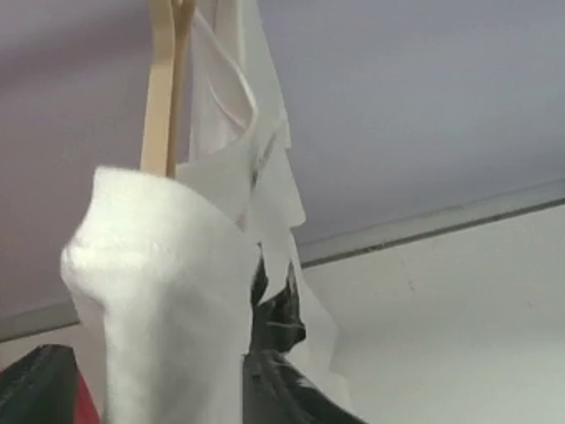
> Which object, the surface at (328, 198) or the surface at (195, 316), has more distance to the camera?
the surface at (328, 198)
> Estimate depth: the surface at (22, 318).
24.8 inches
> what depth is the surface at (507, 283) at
24.7 inches
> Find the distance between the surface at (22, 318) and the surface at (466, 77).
18.3 inches
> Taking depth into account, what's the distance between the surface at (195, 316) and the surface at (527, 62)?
18.8 inches
